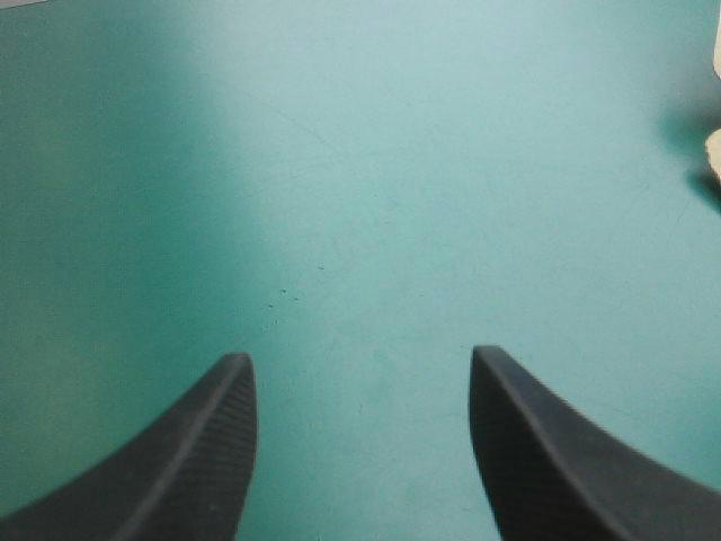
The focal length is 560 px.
Relative to the hand, does the box near x=715, y=158 fall on the left or right?
[A] right [B] left
[A]
Is the box near x=715, y=158 still farther away than 4.1 in along the line the tool tip is pointing?
[A] No [B] Yes
[B]
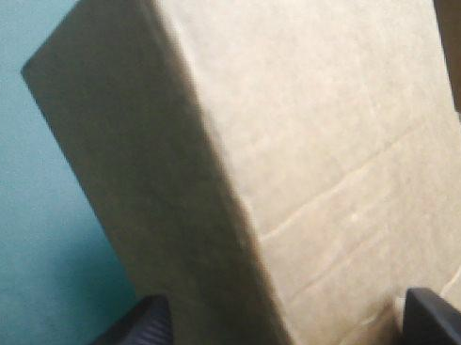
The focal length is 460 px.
Relative to the hand, does the brown box near x=333, y=169 fall on the left or right?
[A] right [B] left
[A]
Is the teal-green cover near x=41, y=236 still farther away than 10 in along the line the tool tip is pointing?
[A] No [B] Yes
[A]
